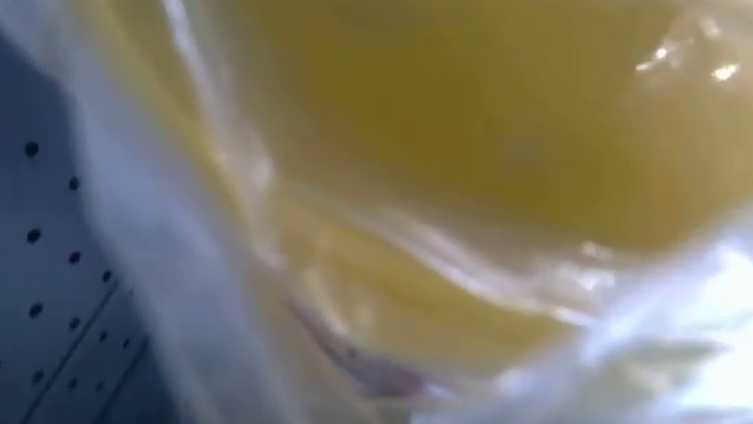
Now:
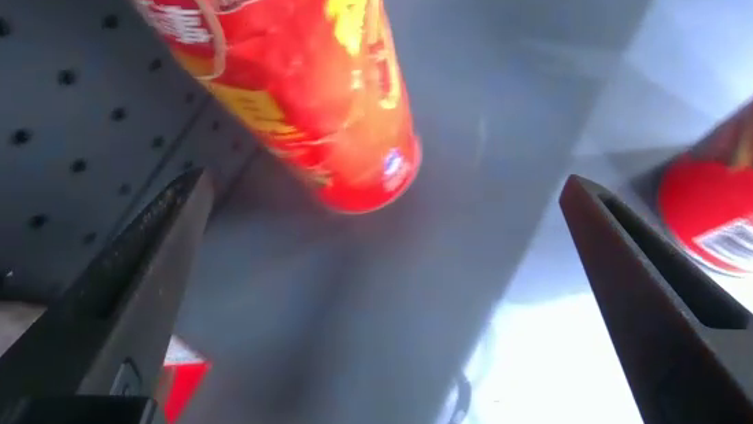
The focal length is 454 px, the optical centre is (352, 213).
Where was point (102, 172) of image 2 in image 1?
[55, 310]
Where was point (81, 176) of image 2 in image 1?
[36, 317]
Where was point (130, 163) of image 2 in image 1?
[81, 298]
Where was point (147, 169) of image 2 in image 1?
[95, 300]
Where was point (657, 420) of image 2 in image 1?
on the gripper
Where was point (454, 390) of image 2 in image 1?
out of view
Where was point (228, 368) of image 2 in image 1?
out of view
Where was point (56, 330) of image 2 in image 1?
on the gripper
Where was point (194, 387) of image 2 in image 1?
out of view
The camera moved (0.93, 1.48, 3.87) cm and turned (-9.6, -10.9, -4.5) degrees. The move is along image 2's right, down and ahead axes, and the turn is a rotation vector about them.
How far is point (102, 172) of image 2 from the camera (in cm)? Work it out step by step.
In image 1: (55, 310)
Lens distortion: small
Corrected for the turn = (55, 310) rotated by (9.6, 10.9, 4.5) degrees = (167, 209)
Shift in x = 167 - 102 = 65 px
Pixels from centre = 167 - 352 = -185 px
Depth = (focal length * move right - pixels from centre * move ahead) / shift = (454 * 0.93 - (-185) * 3.87) / 65 = (422.22 - (-715.95)) / 65 = 1138.17 / 65 = 17.5 cm
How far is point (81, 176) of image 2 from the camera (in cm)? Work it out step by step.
In image 1: (36, 317)
Lens distortion: small
Corrected for the turn = (36, 317) rotated by (9.6, 10.9, 4.5) degrees = (151, 214)
Shift in x = 151 - 81 = 70 px
Pixels from centre = 151 - 352 = -201 px
Depth = (focal length * move right - pixels from centre * move ahead) / shift = (454 * 0.93 - (-201) * 3.87) / 70 = (422.22 - (-777.87)) / 70 = 1200.09 / 70 = 17.1 cm
